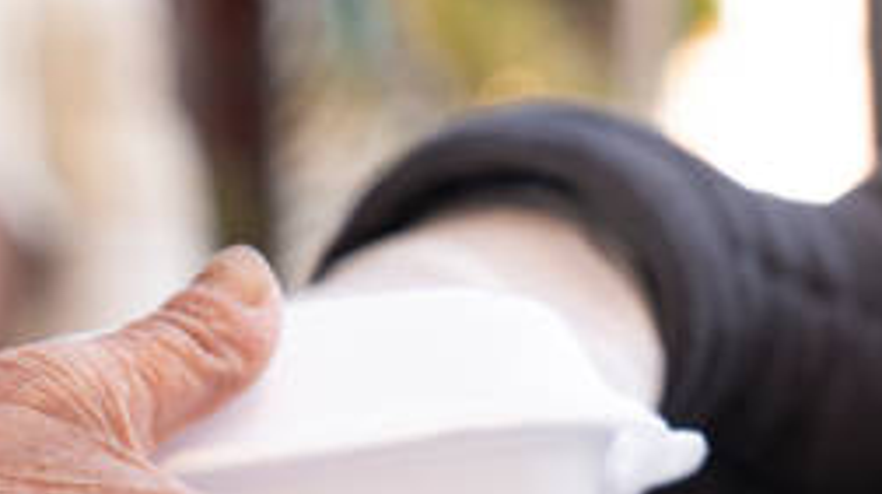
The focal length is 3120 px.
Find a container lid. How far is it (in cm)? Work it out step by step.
Pixel: (407, 380)
Edge pixels: (162, 450), (645, 408)
Apparent size = √((645 − 162)² + (450 − 408)²) = 485 px
Real size ≈ 12.5 cm
Depth = focal length × real size / apparent size = 3120 × 12.5 / 485 = 80.4 cm
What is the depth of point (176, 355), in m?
0.779
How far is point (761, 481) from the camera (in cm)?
102.3
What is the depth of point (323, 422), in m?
0.795
